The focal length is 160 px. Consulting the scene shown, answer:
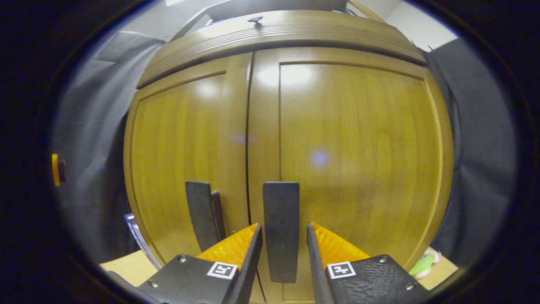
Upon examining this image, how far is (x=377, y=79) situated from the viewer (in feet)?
0.431

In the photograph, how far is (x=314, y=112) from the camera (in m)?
0.147

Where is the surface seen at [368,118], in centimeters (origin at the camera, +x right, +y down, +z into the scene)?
(10.1, -4.1, 13.5)

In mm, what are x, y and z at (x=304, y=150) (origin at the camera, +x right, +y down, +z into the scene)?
(33, -1, 148)

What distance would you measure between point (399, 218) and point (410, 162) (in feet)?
0.257

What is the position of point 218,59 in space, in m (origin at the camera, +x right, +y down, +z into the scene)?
(-0.076, -0.148, 0.174)

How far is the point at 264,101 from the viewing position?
0.515ft

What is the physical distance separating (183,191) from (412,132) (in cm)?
29.5

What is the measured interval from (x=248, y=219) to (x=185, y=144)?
0.126 meters

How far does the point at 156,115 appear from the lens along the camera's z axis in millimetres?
191

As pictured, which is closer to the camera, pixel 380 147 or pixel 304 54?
pixel 380 147

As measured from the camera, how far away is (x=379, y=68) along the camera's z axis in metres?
0.130

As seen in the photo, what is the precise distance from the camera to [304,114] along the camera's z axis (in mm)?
149

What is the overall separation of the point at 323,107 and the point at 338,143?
0.144 feet

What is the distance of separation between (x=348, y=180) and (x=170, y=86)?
0.283 meters

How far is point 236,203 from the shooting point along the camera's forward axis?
0.516 ft

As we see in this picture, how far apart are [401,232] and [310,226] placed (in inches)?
5.22

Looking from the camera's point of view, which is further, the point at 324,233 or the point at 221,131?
the point at 221,131

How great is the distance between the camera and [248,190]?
156mm

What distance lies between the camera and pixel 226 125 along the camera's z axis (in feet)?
0.538

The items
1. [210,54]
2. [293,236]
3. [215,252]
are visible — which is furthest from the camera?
[210,54]

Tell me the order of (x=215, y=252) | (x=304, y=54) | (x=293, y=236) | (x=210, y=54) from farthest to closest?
(x=210, y=54), (x=304, y=54), (x=293, y=236), (x=215, y=252)
